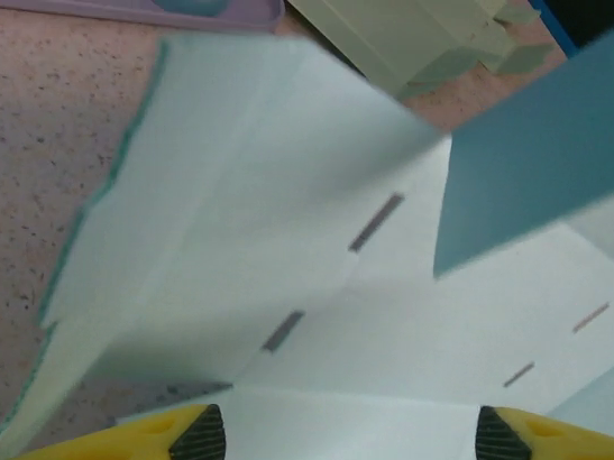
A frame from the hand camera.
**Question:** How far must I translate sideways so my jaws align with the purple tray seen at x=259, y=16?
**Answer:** Left: 6.9 cm

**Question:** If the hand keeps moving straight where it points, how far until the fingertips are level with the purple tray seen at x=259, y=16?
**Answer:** About 30.4 cm

